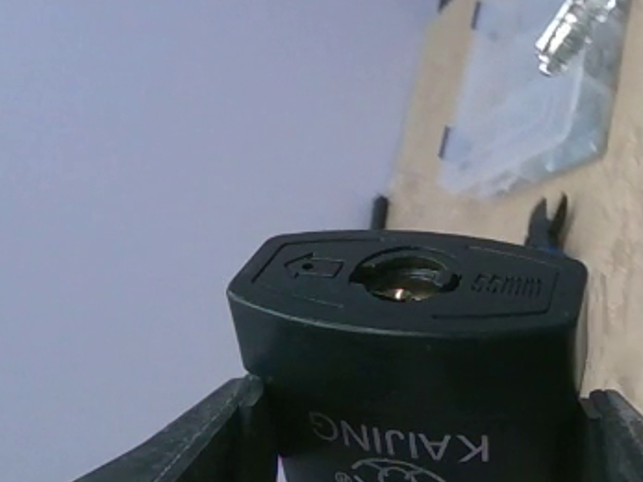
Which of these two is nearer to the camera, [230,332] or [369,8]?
[230,332]

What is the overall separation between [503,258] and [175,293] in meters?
0.56

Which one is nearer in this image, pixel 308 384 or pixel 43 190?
pixel 308 384

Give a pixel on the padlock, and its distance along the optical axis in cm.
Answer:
[416, 386], 11.8 cm

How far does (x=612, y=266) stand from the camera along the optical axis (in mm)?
426

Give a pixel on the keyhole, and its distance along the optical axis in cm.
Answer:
[410,275], 13.2 cm

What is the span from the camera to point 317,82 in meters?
0.79

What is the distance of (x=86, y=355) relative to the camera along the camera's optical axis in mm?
635

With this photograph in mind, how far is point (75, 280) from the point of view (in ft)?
2.12

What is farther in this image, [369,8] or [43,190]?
[369,8]

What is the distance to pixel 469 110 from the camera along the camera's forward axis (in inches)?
22.87

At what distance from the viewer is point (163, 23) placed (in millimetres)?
742

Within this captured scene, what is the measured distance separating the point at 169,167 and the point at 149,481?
2.032 feet

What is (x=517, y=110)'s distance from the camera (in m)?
0.51

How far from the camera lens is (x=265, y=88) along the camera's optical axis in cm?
76.6

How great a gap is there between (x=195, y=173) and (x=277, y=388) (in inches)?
23.37

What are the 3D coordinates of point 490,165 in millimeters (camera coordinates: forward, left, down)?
(525, -113, -50)

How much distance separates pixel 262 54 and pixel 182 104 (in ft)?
0.32

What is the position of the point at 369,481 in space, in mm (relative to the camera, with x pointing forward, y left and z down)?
(132, -8, 40)
